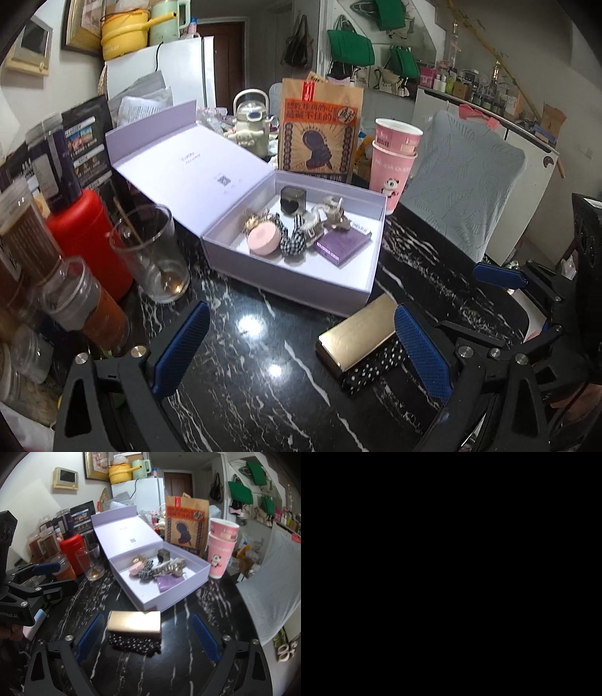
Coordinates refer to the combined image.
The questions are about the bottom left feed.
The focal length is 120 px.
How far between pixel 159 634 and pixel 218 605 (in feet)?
0.567

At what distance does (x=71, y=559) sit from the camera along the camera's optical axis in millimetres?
356

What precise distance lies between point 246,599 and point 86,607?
0.815 metres

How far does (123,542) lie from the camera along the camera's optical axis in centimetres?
39.9

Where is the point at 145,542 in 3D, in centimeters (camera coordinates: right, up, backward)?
(-1.0, 14.1, -41.4)

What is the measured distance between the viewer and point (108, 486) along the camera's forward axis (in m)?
0.912

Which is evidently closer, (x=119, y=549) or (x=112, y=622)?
(x=112, y=622)

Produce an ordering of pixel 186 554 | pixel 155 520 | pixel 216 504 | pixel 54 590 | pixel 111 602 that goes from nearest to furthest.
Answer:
pixel 54 590 < pixel 111 602 < pixel 186 554 < pixel 155 520 < pixel 216 504

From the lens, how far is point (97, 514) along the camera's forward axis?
40.4 cm

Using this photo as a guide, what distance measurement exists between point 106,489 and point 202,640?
95.6 centimetres

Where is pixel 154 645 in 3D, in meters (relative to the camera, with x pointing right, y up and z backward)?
(0.011, -0.114, -0.179)

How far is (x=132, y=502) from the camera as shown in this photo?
1.965ft

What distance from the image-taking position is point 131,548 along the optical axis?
0.390 metres

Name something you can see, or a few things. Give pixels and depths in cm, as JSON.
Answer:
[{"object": "black marble table", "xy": [188, 668], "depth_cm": 15.3}, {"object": "printed paper bag", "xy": [186, 527], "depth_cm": 35.7}, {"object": "gold box", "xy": [134, 624], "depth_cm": 19.9}, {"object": "open lilac box", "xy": [180, 591], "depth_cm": 25.8}]

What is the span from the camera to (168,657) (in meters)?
0.176

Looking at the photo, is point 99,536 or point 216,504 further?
point 216,504

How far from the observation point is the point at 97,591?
333 millimetres

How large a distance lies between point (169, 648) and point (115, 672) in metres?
0.113
